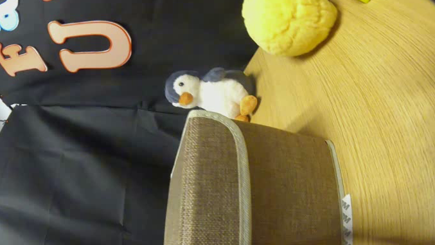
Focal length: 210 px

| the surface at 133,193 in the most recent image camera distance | 31.1 in |
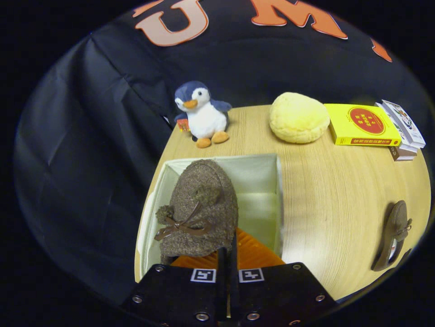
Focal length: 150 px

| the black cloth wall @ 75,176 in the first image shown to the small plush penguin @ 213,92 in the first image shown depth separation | 11.6 in |
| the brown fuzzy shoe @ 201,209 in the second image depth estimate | 4.7 in |
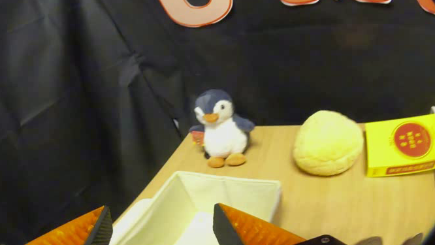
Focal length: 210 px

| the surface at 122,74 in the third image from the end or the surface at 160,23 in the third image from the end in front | The surface at 160,23 in the third image from the end |
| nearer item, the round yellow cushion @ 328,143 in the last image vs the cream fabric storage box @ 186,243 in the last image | The cream fabric storage box |
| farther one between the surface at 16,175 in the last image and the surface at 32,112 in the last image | The surface at 32,112 in the last image |
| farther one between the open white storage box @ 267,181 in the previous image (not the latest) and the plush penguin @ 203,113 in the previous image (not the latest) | The plush penguin |
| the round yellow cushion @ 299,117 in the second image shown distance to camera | 11.8 in |
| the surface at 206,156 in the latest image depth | 25.9 in |
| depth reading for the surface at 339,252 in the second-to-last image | 7.2 in |
